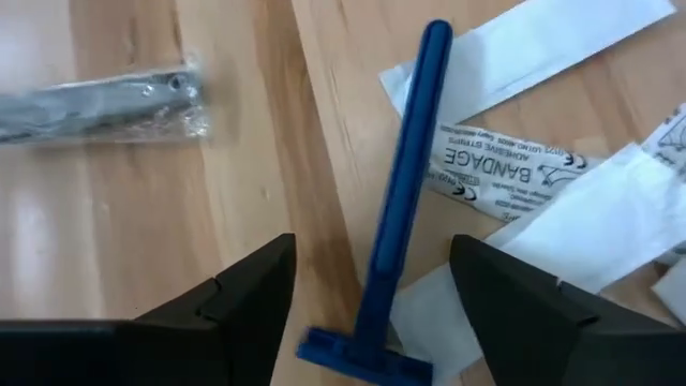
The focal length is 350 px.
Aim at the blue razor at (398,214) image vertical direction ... up
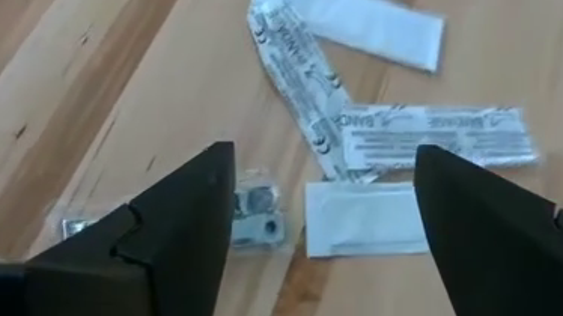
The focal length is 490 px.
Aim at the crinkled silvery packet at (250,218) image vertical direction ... down
